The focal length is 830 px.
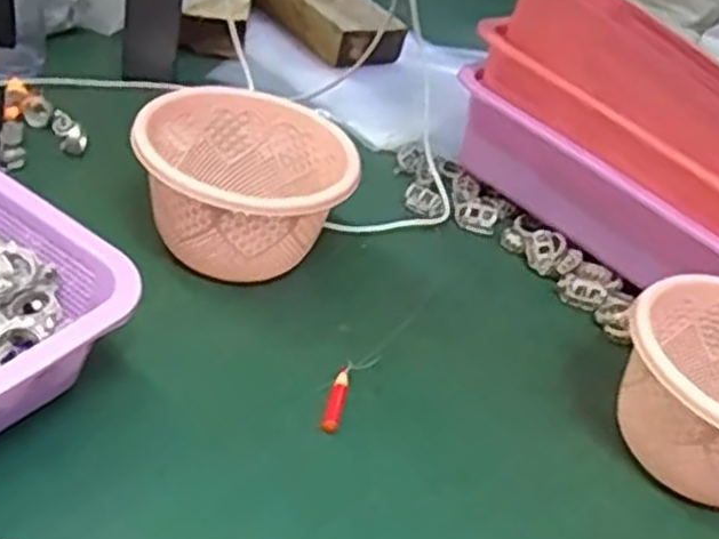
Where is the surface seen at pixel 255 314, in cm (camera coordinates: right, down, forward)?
(-7.2, 3.1, 56.6)

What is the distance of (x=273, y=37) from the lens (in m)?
0.964

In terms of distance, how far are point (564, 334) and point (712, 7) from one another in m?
1.539

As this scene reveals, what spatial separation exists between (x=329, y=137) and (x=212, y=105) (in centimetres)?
9.1

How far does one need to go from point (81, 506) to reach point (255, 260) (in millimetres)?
217

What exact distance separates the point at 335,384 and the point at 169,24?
42.3 cm

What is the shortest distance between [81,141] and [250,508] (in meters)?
0.376

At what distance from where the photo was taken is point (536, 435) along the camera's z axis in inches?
20.99

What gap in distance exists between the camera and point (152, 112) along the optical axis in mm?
584

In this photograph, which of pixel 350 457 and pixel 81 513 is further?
pixel 350 457

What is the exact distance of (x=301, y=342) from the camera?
0.547 m

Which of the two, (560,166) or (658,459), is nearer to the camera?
(658,459)

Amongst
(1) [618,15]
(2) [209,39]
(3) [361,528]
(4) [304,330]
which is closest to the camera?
(3) [361,528]

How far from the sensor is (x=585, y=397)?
57.4 cm

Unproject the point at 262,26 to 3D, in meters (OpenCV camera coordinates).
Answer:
(-0.111, -0.272, 0.960)

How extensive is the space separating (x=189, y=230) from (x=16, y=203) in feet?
0.381

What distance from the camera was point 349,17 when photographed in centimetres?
94.4

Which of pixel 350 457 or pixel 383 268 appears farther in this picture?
pixel 383 268

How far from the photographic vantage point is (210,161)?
642 millimetres

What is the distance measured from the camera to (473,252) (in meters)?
0.693

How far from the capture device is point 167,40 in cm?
78.0

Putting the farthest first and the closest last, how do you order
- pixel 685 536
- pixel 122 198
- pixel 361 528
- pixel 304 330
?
1. pixel 122 198
2. pixel 304 330
3. pixel 685 536
4. pixel 361 528

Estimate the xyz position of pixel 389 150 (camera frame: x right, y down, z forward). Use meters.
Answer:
(0.026, -0.109, 0.782)
